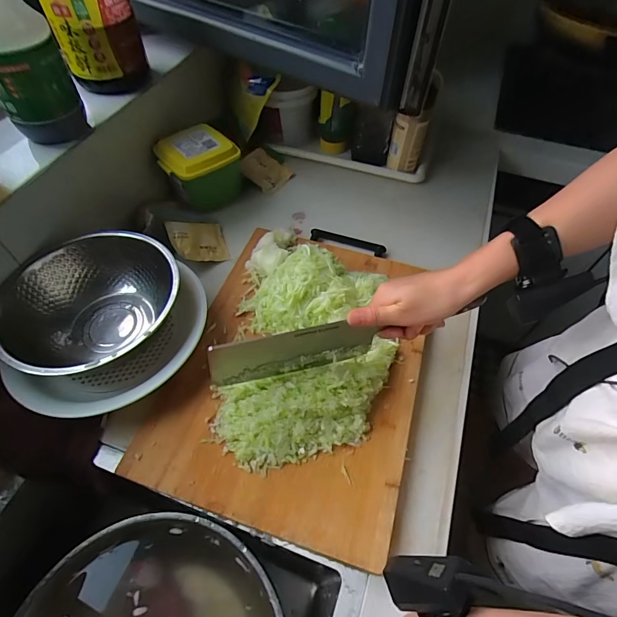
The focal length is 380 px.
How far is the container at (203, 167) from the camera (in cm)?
66.0
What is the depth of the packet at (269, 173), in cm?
73.2
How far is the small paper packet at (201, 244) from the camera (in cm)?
61.1
